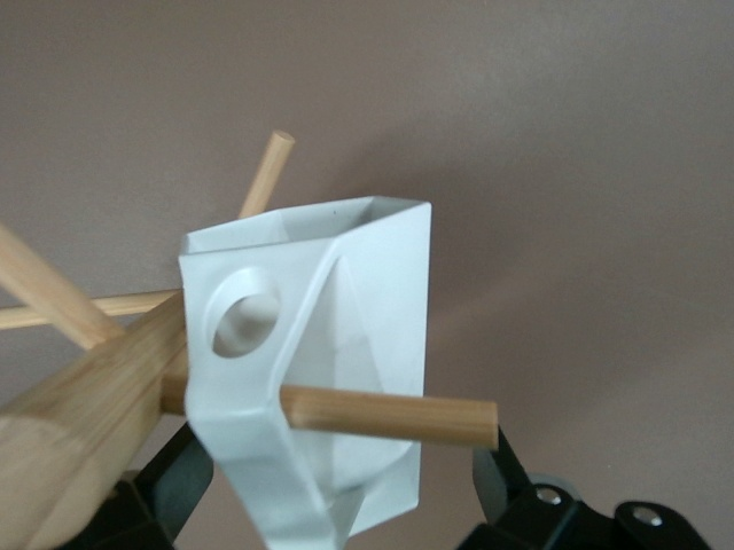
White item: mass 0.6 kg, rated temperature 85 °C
Question: If I'm looking through this camera, how far away is the peg at (391, 416)? Reply in plain English.
Answer: About 9.4 cm.

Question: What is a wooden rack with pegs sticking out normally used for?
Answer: It is normally used for hanging things up.

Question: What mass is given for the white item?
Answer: 0.6 kg

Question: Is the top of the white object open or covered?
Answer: The top is open.

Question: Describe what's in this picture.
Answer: A white, angular, hollow item with a round hole in its front hangs on a light wooden stand with several round pegs. Black gripper parts show along the bottom edge. Behind everything is a plain brownish-grey surface with soft shadows.

